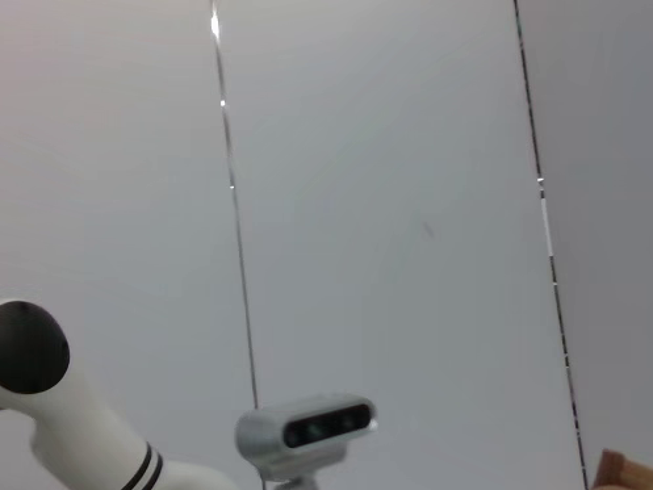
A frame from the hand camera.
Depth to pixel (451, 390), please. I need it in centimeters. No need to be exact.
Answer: approx. 96 centimeters
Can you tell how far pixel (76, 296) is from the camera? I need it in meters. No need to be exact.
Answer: approx. 0.87 meters
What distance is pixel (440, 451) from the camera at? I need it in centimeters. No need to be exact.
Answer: approx. 95 centimeters
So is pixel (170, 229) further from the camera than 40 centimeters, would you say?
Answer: yes
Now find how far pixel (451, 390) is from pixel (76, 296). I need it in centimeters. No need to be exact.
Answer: approx. 45 centimeters
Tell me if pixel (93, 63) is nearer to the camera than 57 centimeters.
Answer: no
